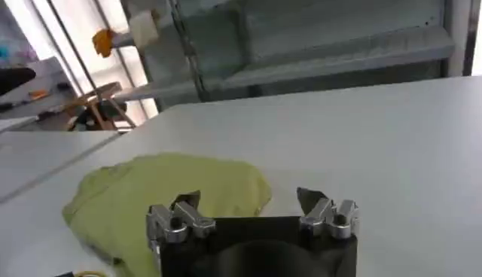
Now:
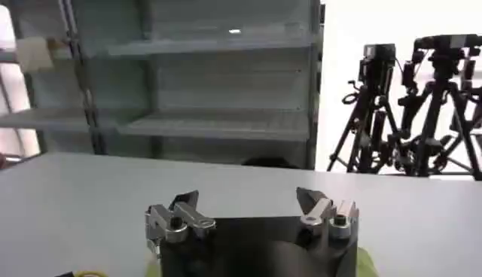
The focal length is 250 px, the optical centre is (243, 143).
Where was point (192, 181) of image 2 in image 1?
[318, 107]
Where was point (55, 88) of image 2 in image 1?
[163, 60]
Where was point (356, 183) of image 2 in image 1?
out of view
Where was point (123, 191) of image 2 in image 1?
[246, 125]
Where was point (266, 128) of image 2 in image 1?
[386, 52]
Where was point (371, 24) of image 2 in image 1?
out of view
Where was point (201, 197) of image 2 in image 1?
[335, 121]
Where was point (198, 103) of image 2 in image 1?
[295, 45]
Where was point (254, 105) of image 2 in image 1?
[363, 32]
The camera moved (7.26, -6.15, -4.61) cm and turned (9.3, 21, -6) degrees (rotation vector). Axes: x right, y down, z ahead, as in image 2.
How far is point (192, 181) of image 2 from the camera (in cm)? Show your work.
In image 1: (318, 107)
Lens distortion: small
With the camera's turn undone = (318, 107) rotated by (-9.3, -21, 6) degrees = (225, 152)
Parallax in x = 225 - 192 = 33 px
Pixels from centre = 225 - 243 = -18 px
Depth = (focal length * move right - pixels from centre * move ahead) / parallax = (250 * 7.26 - (-18) * (-4.61)) / 33 = (1815 - 82.98) / 33 = 1732.02 / 33 = 52.5 cm
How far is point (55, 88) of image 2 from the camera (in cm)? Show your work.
In image 1: (163, 60)
Lens distortion: small
With the camera's turn undone = (163, 60) rotated by (-9.3, -21, 6) degrees = (59, 77)
Parallax in y = 77 - 88 = -11 px
Pixels from centre = 77 - 143 = -66 px
Depth = (focal length * move down - pixels from centre * move ahead) / parallax = (250 * (-6.15) - (-66) * (-4.61)) / (-11) = (-1537.5 - 304.26) / (-11) = -1841.76 / (-11) = 167.4 cm
